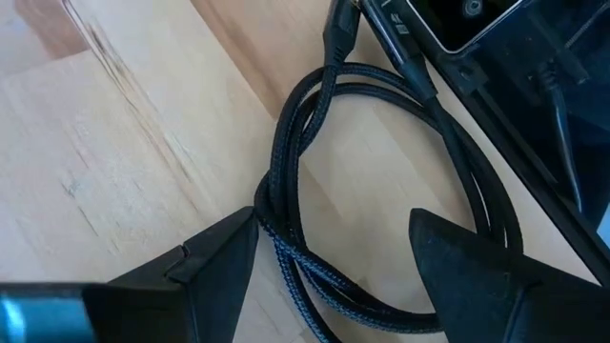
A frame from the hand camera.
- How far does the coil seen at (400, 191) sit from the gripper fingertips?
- 39 mm.
